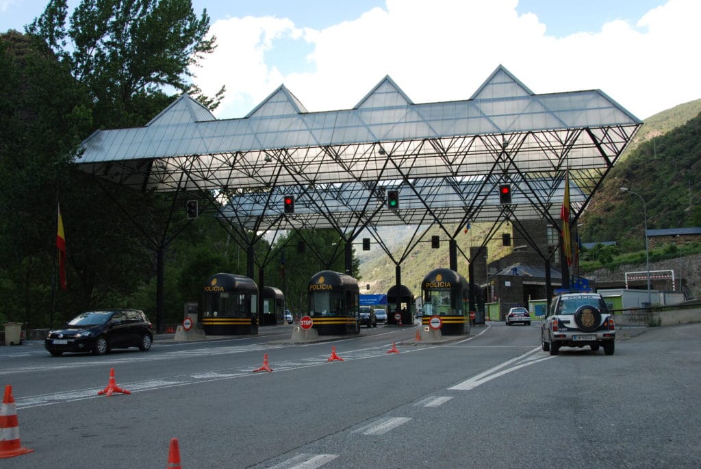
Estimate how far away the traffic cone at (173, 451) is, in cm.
498.4
